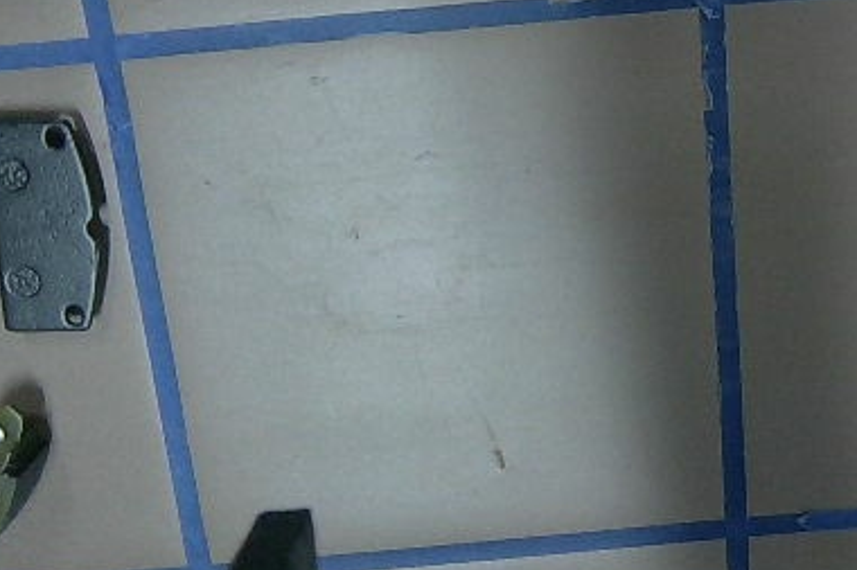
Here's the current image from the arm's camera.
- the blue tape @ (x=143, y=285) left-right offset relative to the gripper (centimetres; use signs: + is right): -18.4
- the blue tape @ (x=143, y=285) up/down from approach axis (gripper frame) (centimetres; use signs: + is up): -2.9
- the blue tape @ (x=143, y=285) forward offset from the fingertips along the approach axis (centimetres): 27.4
